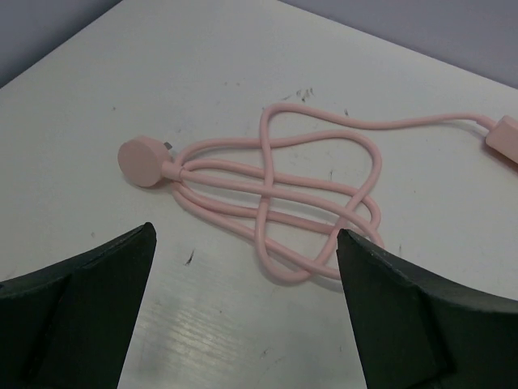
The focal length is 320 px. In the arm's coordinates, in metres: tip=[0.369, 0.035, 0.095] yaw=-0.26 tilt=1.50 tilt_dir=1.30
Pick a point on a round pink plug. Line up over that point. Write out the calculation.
Round pink plug: at (142, 156)
Spot straight below the gripper: (227, 292)
Gap right in the image ≈ -0.073 m
Gap up in the image ≈ 0.091 m
Image right, in the arm's axes = (cos(yaw), sin(yaw)) = (cos(-0.26), sin(-0.26)) = (0.966, -0.257)
Image up, in the arm's axes = (-sin(yaw), cos(yaw)) = (0.257, 0.966)
Move = gap right × image right + gap up × image up = -0.073 × (0.966, -0.257) + 0.091 × (0.257, 0.966) = (-0.047, 0.107) m
Goal = tip + move = (0.369, 0.035) + (-0.047, 0.107) = (0.322, 0.142) m
Distance to move = √((-0.047)² + 0.107²) = 0.117 m
Lined up before the move (within 0.02 m)? 0.117 ≥ 0.02, so no
